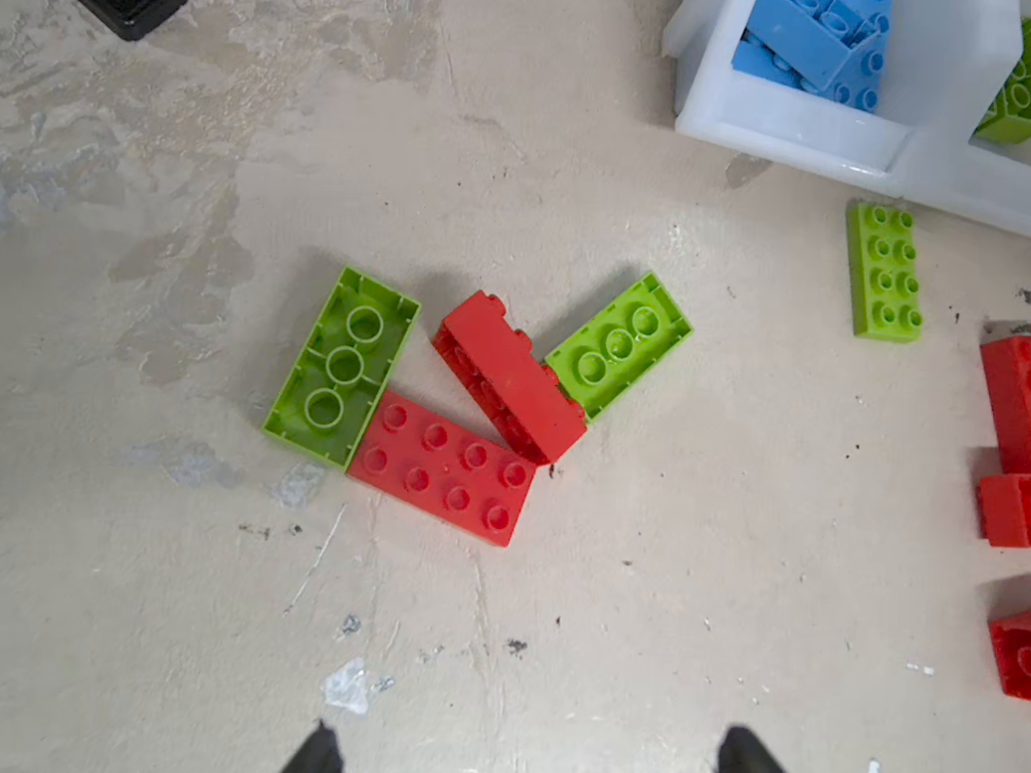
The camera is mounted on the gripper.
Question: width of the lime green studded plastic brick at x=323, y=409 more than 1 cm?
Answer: yes

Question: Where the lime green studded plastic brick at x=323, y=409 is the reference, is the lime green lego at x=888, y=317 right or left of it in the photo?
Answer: right

